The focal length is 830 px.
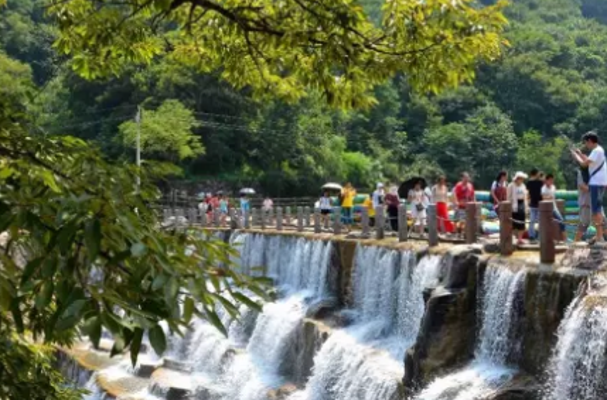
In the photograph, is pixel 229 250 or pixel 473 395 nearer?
pixel 229 250

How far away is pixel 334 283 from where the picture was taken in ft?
65.0

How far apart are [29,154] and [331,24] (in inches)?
82.2

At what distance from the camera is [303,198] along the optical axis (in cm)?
4580

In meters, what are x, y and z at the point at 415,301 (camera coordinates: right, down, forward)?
(1.98, 1.81, 14.80)

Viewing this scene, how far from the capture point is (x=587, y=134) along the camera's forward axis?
35.3 ft

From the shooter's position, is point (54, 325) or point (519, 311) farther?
point (519, 311)

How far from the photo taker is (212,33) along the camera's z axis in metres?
5.13

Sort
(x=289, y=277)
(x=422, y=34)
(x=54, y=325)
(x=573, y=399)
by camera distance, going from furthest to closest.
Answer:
(x=289, y=277), (x=573, y=399), (x=422, y=34), (x=54, y=325)

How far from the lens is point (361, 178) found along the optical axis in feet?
178

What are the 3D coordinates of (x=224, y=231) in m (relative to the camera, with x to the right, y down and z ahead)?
(-2.78, 1.09, 29.38)

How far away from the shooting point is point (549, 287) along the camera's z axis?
426 inches

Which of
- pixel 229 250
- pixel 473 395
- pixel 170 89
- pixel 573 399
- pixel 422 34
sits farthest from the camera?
pixel 170 89

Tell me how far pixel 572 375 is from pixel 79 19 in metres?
6.76

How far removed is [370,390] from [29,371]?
9.82 meters

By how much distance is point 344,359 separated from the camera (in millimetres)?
14846

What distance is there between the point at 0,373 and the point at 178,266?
170 cm

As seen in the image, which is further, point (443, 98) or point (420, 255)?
point (443, 98)

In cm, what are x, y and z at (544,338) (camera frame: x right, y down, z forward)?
(313, 180, 1083)

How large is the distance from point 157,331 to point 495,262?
10.6 metres

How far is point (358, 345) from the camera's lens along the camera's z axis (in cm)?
1548

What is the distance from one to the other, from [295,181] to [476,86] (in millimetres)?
28230

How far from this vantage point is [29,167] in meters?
2.84
